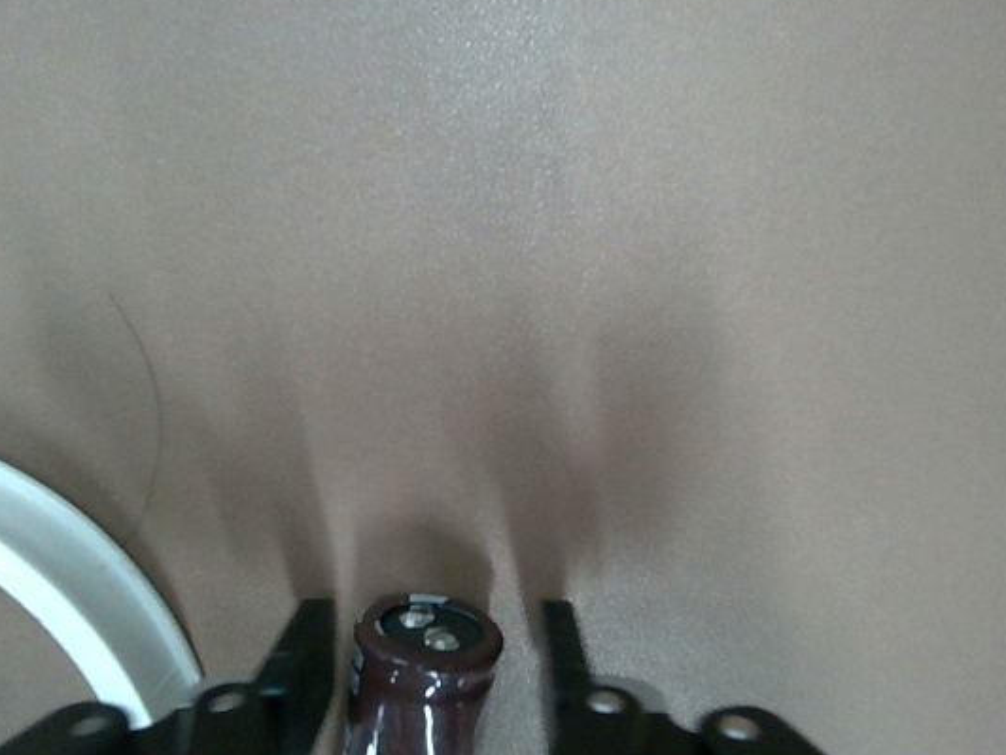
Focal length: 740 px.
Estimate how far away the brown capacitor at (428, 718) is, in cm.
13.8
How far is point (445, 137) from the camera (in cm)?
14.6
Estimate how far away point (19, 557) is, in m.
0.139
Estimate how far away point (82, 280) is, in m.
0.154
